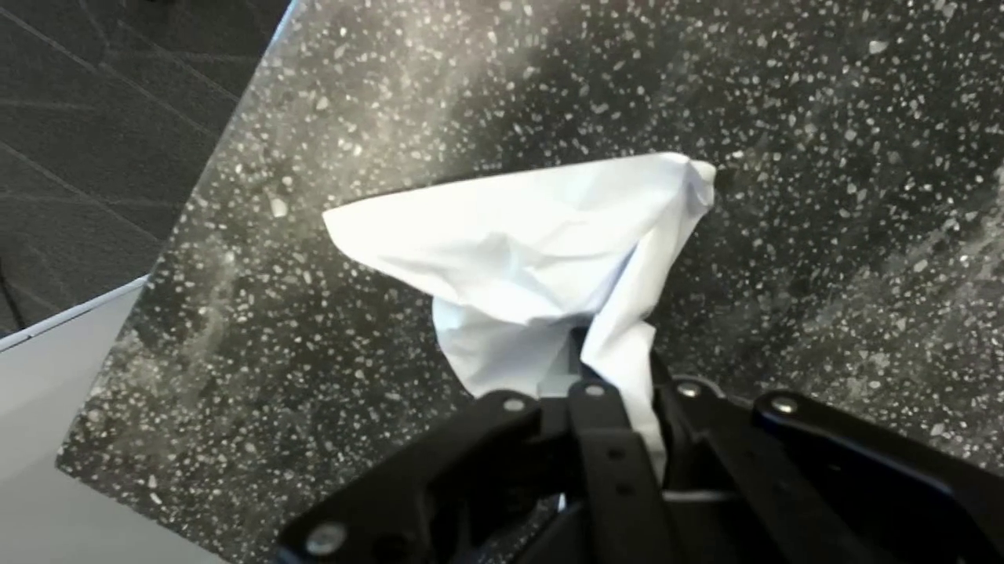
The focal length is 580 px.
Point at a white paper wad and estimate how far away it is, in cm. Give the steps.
Location: (517, 251)
Endpoints: (345, 255), (650, 312)
Span in the image = √((650 − 345)² + (312 − 255)²) = 310 px
Physical span ≈ 9.1 cm
Depth = focal length × physical span / span in the image = 580 × 9.1 / 310 = 17.0 cm
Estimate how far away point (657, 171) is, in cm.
15.6
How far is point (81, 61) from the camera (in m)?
1.006
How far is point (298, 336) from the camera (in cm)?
18.4
